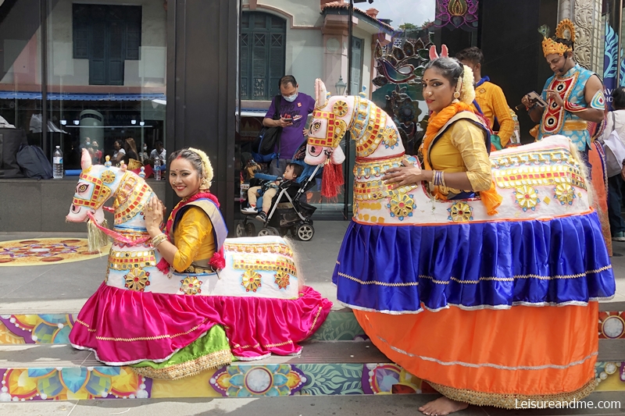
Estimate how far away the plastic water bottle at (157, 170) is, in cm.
761.1
